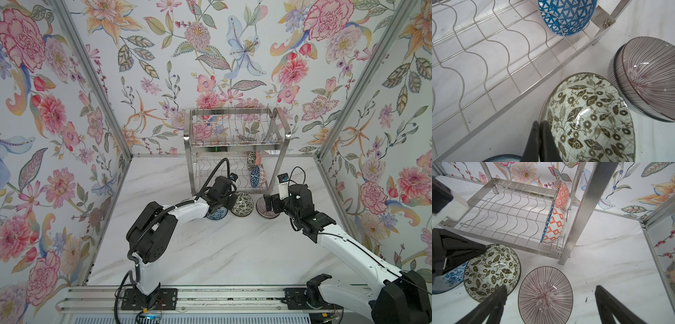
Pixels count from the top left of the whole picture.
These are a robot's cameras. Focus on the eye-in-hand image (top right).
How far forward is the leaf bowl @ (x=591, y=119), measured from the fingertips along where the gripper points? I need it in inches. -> Roughly 1.5in.
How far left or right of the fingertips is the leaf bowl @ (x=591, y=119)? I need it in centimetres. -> Right 7.3cm.
